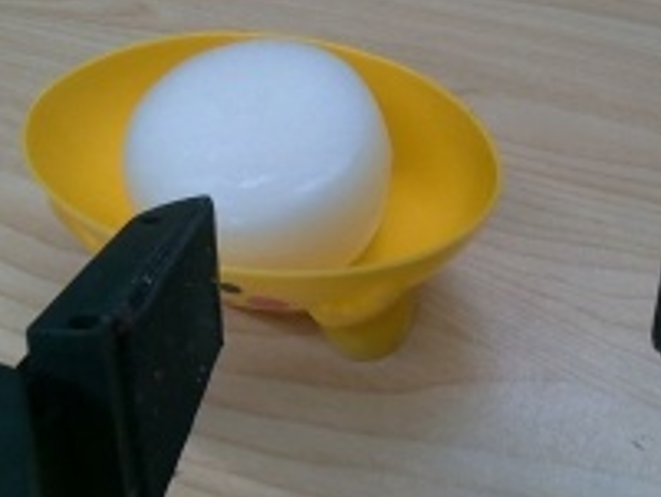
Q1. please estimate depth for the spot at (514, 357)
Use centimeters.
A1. 19.7 centimeters

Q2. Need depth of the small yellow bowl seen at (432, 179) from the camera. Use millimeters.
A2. 187 millimeters

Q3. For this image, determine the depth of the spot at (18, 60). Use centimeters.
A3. 29.7 centimeters

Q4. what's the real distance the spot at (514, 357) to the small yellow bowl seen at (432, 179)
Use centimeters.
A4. 5.5 centimeters

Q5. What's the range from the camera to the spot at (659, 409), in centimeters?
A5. 18.3 centimeters

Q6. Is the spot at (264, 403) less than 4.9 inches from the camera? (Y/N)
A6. N

